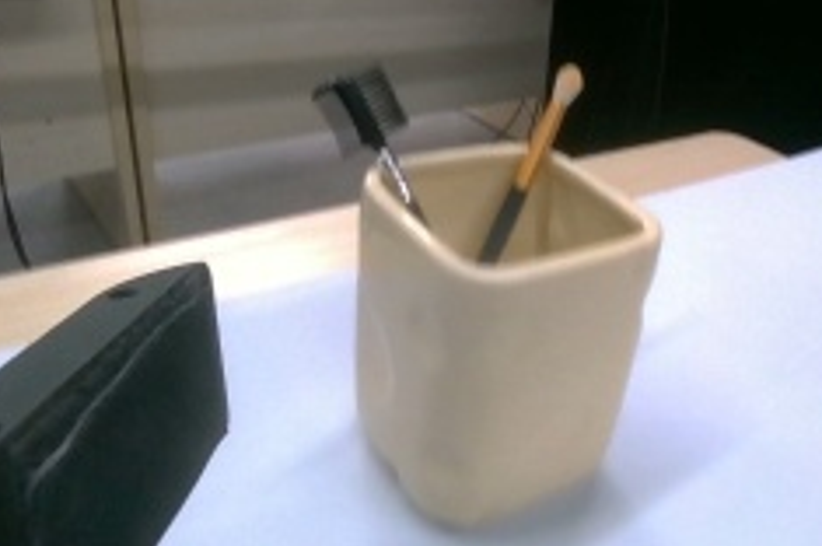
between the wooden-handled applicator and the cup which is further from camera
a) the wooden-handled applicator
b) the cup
a) the wooden-handled applicator
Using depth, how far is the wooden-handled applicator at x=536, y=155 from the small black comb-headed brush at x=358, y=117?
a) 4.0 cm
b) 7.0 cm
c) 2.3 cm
b) 7.0 cm
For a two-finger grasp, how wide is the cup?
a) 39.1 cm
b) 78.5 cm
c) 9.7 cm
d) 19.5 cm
c) 9.7 cm
